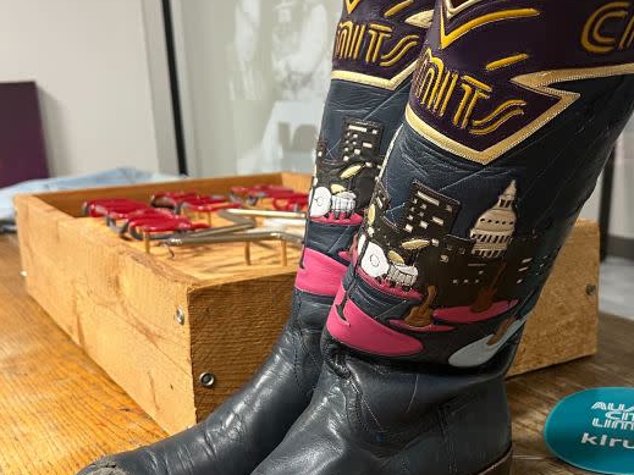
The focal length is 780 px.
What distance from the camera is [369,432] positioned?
16.8 inches

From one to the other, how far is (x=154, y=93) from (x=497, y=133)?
2451 mm

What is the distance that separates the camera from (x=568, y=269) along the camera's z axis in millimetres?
709

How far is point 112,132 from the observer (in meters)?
2.68

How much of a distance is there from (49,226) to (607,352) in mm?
621

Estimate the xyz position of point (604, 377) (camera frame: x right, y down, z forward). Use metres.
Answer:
(0.26, 0.13, 0.69)

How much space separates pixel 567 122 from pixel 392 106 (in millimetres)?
171

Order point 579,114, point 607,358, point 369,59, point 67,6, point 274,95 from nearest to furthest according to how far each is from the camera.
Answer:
point 579,114
point 369,59
point 607,358
point 274,95
point 67,6

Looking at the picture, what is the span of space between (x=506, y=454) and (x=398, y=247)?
16 cm

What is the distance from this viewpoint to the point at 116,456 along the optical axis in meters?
0.49

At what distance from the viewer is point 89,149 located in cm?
264

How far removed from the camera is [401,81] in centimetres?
52

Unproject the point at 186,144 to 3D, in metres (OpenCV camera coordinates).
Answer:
(-0.45, -0.32, 2.78)

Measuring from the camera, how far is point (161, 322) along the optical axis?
0.61 metres

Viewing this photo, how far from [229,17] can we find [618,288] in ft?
4.84

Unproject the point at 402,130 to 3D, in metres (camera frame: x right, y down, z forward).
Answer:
(0.05, -0.06, 0.42)

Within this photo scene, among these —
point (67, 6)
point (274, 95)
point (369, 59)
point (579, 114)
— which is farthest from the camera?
point (67, 6)

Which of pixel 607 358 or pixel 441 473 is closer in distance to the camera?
pixel 441 473

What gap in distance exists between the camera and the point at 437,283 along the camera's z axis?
0.41m

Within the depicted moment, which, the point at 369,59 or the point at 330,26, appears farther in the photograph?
the point at 330,26

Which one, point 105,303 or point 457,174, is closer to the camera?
point 457,174

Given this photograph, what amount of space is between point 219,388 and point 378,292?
22cm

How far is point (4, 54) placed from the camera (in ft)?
8.11
